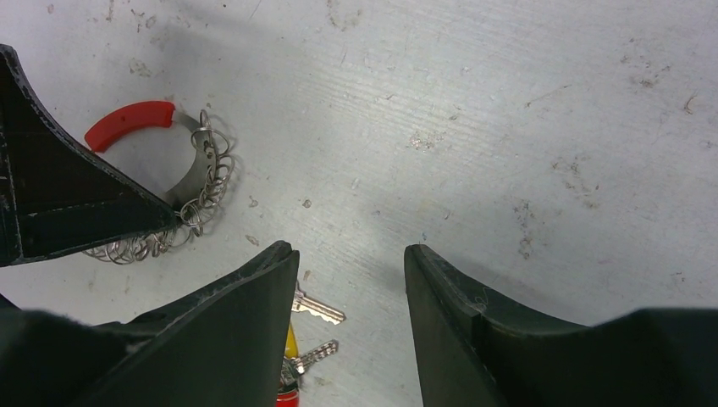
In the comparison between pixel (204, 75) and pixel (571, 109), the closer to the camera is pixel (571, 109).
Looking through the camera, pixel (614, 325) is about 3.5 cm away.
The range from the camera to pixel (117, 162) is 26.6 cm.
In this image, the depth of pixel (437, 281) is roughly 9.8 cm.
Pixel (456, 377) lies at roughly 7.6 cm from the camera.
